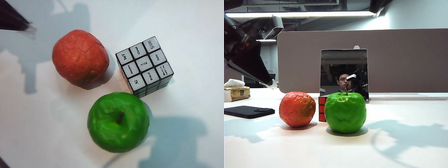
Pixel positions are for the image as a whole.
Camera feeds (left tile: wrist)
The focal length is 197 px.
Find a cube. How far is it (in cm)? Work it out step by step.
Pixel: (144, 66)
Edge pixels: (124, 78), (165, 57)
Size in pixels = sqrt((165 - 124)**2 + (78 - 57)**2) = 46 px
Physical size ~ 5.8 cm
Depth = focal length * physical size / size in pixels = 197 * 5.8 / 46 = 24.8 cm
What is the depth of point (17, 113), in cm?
30.5
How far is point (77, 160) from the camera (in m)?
0.29
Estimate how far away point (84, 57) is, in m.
0.24
